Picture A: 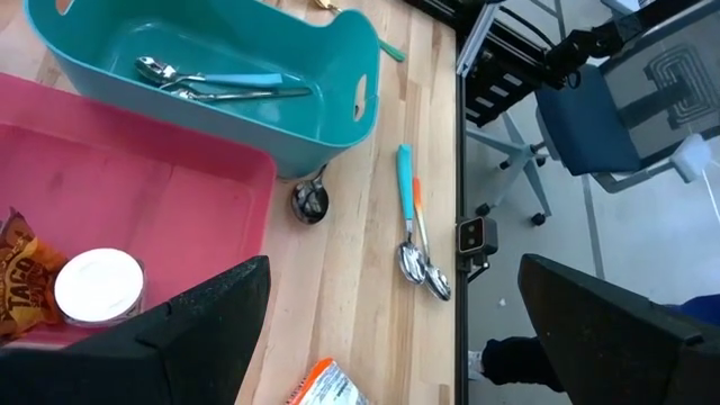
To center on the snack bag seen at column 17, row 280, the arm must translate left.
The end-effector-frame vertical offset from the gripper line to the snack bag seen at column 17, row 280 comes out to 6 cm down.
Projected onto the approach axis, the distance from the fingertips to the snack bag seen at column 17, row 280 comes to 9 cm.
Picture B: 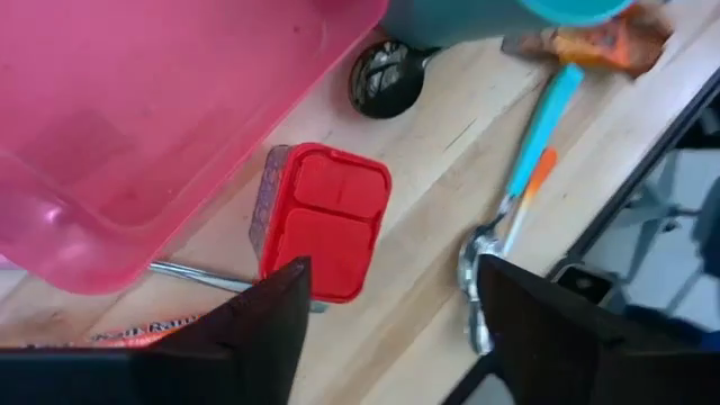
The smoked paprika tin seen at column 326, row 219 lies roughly 5 cm from the fingertips.
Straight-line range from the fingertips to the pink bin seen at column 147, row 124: 16 cm.
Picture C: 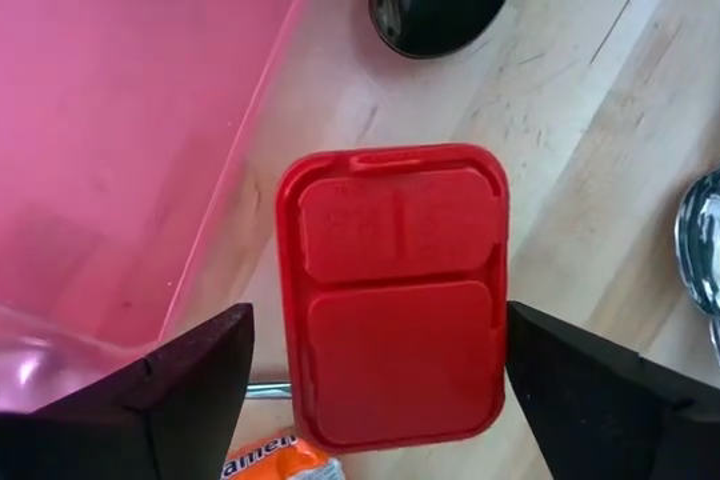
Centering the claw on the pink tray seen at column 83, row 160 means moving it 10 cm to the left and 3 cm up.
